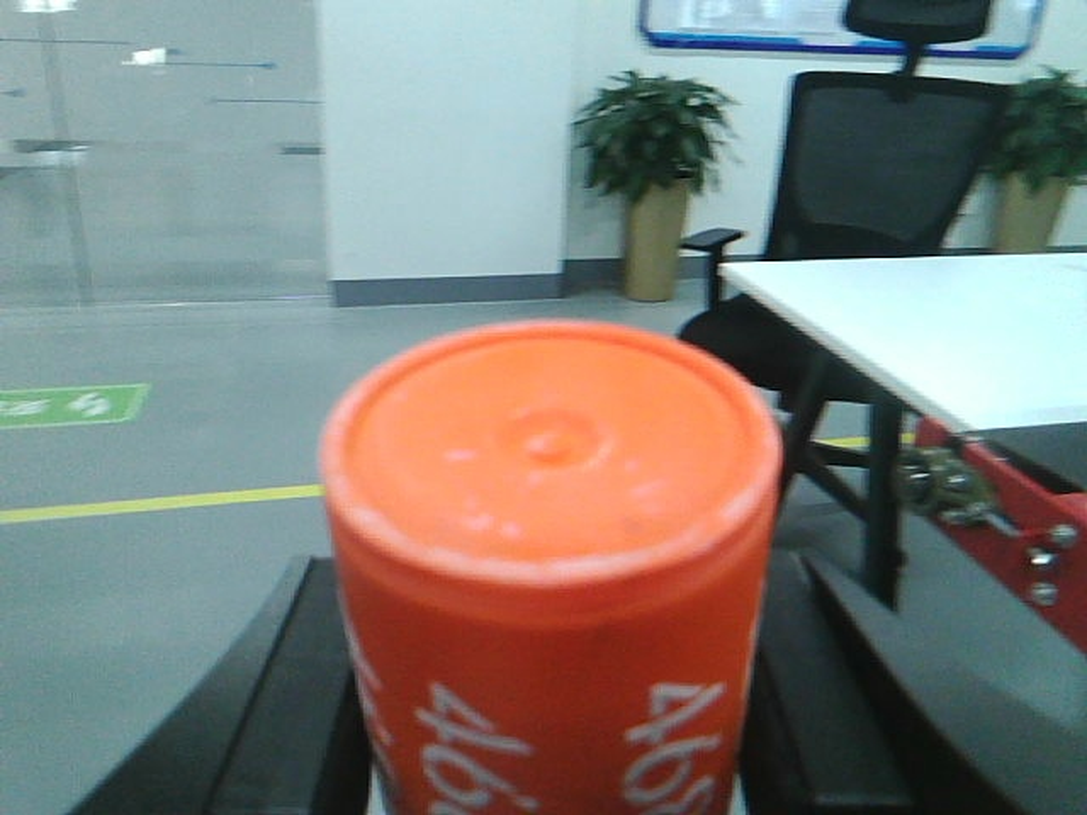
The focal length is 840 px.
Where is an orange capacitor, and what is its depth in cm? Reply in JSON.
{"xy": [552, 491], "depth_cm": 7.8}
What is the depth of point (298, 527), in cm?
205.8
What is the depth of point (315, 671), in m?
0.088
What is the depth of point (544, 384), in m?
0.091
